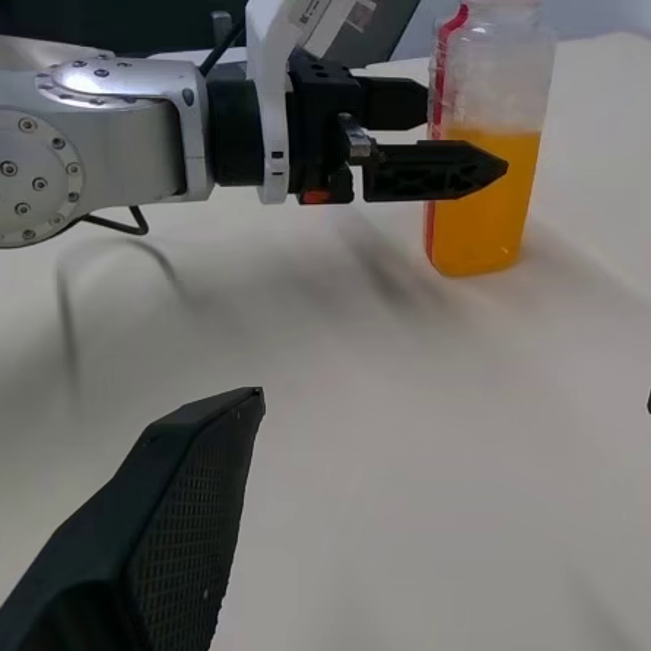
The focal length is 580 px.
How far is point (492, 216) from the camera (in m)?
0.310
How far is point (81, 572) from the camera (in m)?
0.056
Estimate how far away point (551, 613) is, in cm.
19.1
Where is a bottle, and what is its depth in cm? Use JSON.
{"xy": [492, 57], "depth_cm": 25.9}
